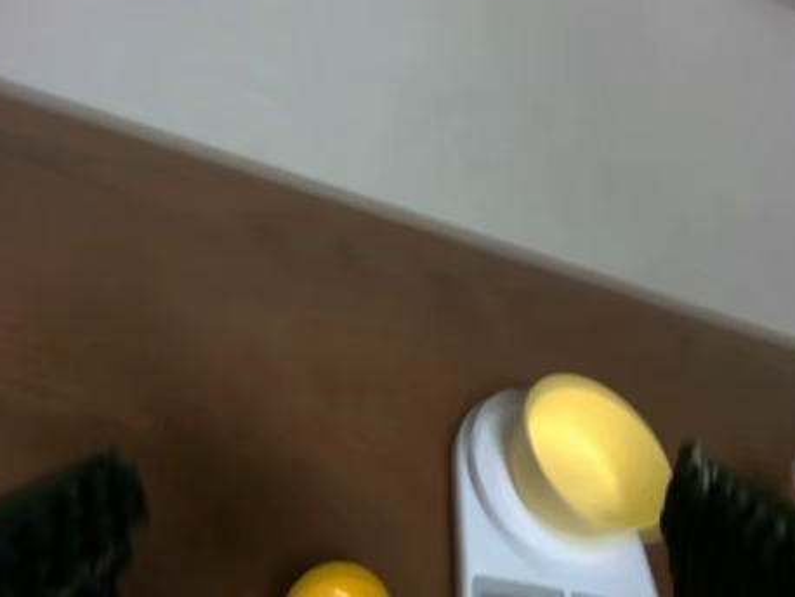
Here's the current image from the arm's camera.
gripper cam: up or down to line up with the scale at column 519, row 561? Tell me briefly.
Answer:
Down from the camera's view.
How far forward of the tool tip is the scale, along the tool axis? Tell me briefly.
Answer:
18.6 centimetres in the pointing direction.
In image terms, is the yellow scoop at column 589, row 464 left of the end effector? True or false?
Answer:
false
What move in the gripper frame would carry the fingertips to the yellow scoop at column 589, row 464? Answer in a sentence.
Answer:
Move the gripper 13.9 centimetres right, 24.2 centimetres down and 25.7 centimetres forward.
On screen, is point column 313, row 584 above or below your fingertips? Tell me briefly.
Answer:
In the picture, point column 313, row 584 is below the fingertips.
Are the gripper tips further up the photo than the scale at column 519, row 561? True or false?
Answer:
True.
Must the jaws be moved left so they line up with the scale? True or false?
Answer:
false
